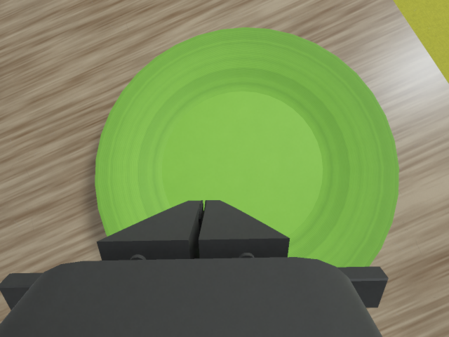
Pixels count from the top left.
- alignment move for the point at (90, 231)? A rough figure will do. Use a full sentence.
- Before approaching the point at (90, 231), the arm must first move 120 millimeters to the left and 83 millimeters down.
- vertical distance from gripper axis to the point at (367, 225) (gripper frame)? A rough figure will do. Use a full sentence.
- In the eye-in-hand camera, the up/down gap between the gripper's aim and the point at (367, 225) is 55 millimeters down.
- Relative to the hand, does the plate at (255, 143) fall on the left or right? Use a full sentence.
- In the photo, the plate is found to the right of the gripper.
